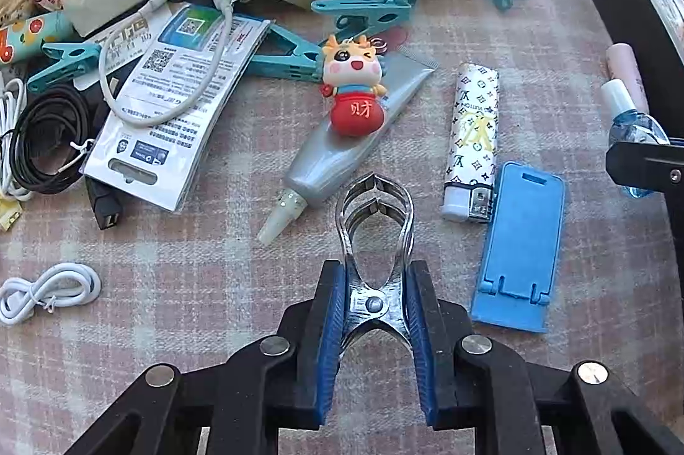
<question>How wide does the patterned lighter @ (472, 136) measure (centimeters)?</question>
<answer>2.2 cm</answer>
<question>How far is the patterned lighter @ (472, 136) to the metal spring clip @ (374, 236) (centimeters)?</question>
<answer>6.0 cm</answer>
